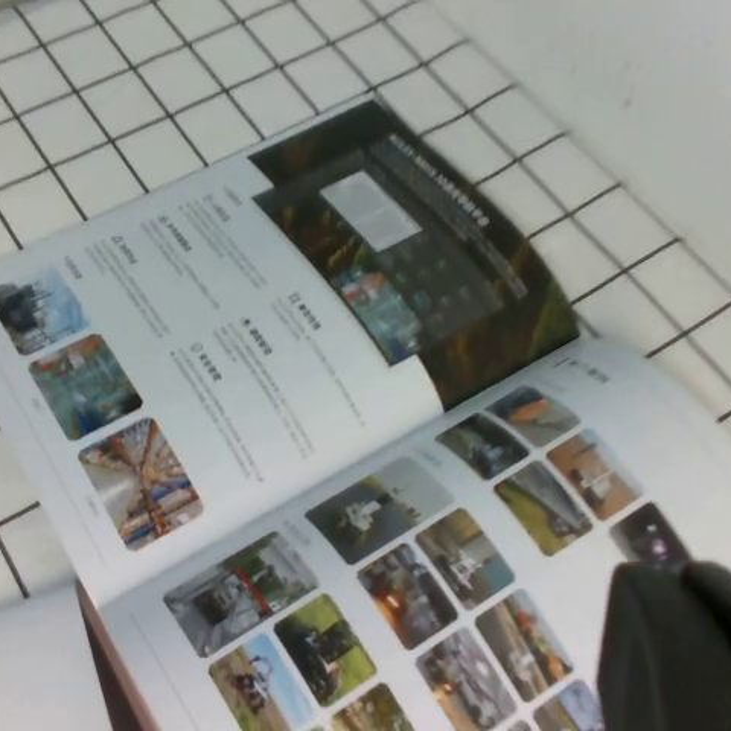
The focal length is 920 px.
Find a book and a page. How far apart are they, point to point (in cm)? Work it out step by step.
Book: at (338, 465), depth ~ 46.7 cm
Page: at (200, 351), depth ~ 48.8 cm
Offset in the image plane ~ 9.3 cm
Depth offset = 48.8 - 46.7 = 2.1 cm
Distance = sqrt(offset in the image plane**2 + depth offset**2) = sqrt(9.3**2 + 2.1**2) = 9.5 cm
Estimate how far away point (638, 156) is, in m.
0.536
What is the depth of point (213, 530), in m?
0.439
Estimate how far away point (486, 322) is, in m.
0.502
